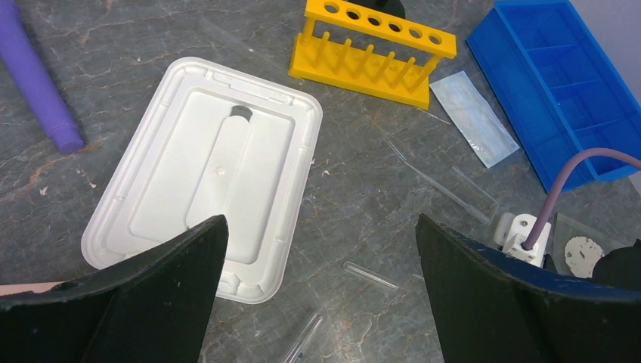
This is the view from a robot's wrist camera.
Prompt: If a tool sits on the left side of the purple cylinder at (34, 76) in the camera's view and pushes it sideways, will the purple cylinder at (34, 76) move away from the gripper?
Response: no

Prompt: If the white tray at (151, 189) were shoved to the left across the picture, would it head toward the edge or the middle?
Response: the edge

Prompt: From the camera's view, to sweep the purple cylinder at (34, 76) away from the gripper, do you sweep to the left?
Response: yes

